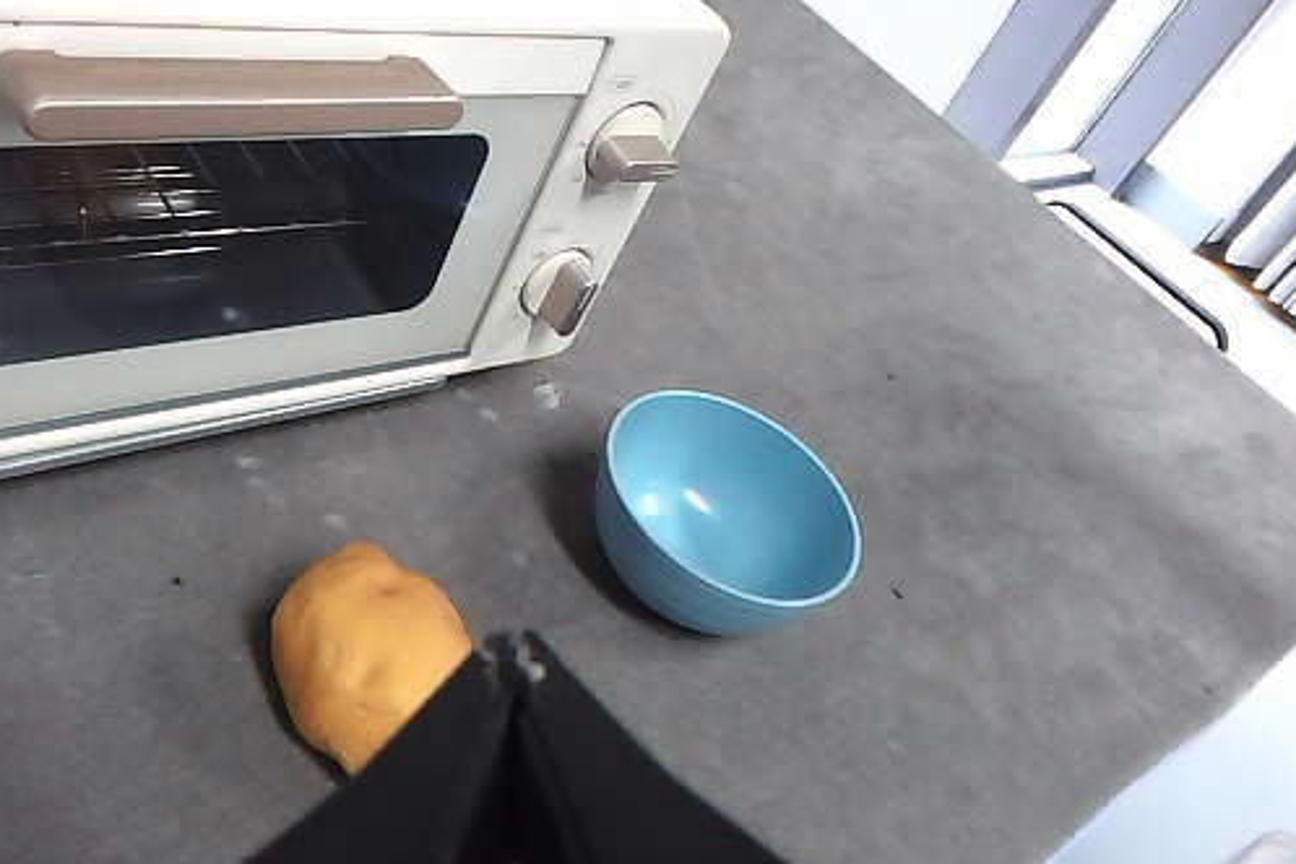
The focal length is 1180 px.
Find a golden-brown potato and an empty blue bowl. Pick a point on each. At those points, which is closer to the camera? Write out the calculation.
Golden-brown potato: pixel (365, 651), depth ≈ 39.4 cm
Empty blue bowl: pixel (727, 513), depth ≈ 56.1 cm
Depths: 39.4 < 56.1
Closer: golden-brown potato
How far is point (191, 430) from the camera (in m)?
0.477
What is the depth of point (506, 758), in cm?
10.8
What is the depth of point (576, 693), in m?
0.110
